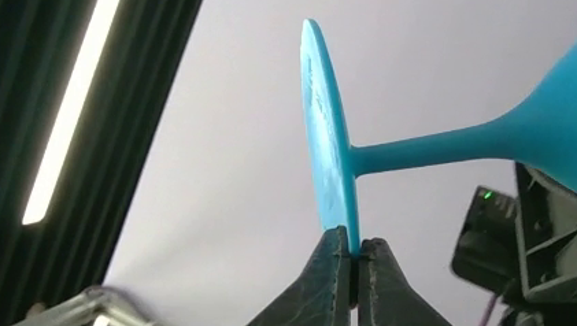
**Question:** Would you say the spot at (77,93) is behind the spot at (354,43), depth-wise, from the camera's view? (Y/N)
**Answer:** Y.

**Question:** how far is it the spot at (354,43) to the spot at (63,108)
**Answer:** Approximately 1731 millimeters.

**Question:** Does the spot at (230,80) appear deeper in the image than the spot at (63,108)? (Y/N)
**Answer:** N.

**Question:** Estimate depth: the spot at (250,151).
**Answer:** Approximately 883 millimeters.

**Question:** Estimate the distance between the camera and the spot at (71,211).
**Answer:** Approximately 2559 millimeters.

